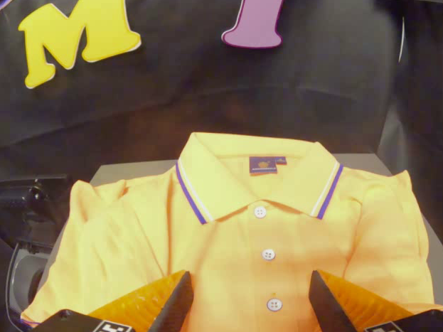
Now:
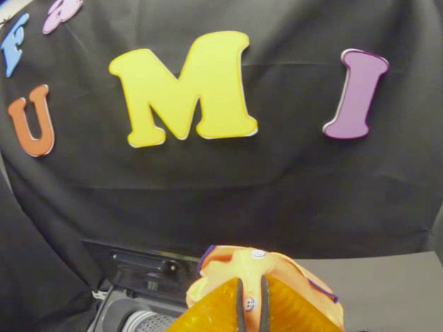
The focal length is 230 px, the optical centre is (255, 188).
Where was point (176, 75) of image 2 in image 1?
[68, 14]
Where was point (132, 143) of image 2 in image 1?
[28, 85]
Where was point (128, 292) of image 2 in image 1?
[29, 247]
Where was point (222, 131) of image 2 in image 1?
[105, 51]
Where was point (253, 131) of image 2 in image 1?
[137, 44]
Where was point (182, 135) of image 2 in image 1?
[69, 64]
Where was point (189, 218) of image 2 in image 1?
[87, 160]
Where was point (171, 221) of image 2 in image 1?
[73, 167]
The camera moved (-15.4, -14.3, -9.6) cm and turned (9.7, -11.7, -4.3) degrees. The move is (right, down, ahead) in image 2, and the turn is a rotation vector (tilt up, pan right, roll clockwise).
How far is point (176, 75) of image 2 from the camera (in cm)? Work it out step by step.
Match in image 1: (68, 14)
Lens distortion: too large to triangulate
Estimated depth ≈ 44.9 cm
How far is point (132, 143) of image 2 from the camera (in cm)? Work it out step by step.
Match in image 1: (28, 85)
Lens distortion: too large to triangulate
Estimated depth ≈ 56.0 cm
